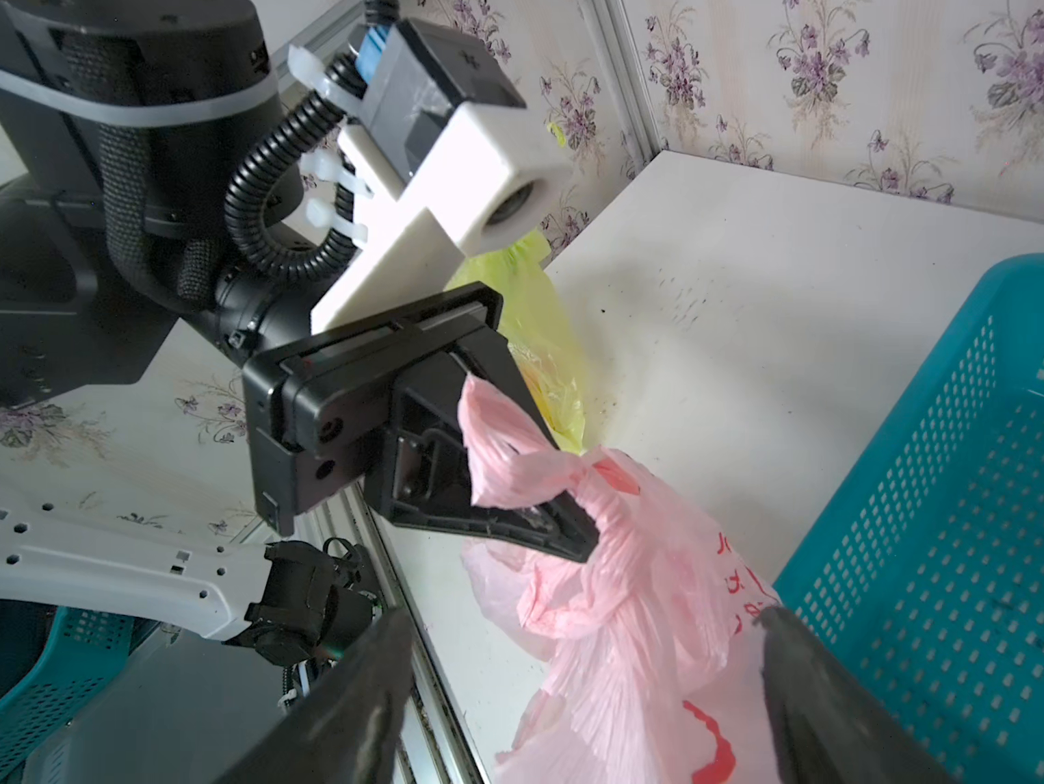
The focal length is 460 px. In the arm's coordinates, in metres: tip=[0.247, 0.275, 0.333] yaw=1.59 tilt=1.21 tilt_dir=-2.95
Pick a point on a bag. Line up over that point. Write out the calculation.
Bag: pixel (629, 604)
Where the gripper would land: (771, 747)
Error right in the picture ~ -0.008 m
Error up in the picture ~ 0.020 m
Picture right, in the arm's axes = (cos(yaw), sin(yaw)) = (cos(1.59), sin(1.59)) = (-0.019, 1.000)
Picture up, in the arm's axes = (-sin(yaw), cos(yaw)) = (-1.000, -0.019)
Move = error right * picture right + error up * picture up = -0.008 * (-0.019, 1.000) + 0.020 * (-1.000, -0.019) = (-0.020, -0.008) m
Target = tip + move = (0.247, 0.275) + (-0.020, -0.008) = (0.227, 0.267) m
Distance to move = sqrt((-0.020)**2 + (-0.008)**2) = 0.022 m
Already lined up (within 0.02 m)? 0.022 >= 0.02, so no
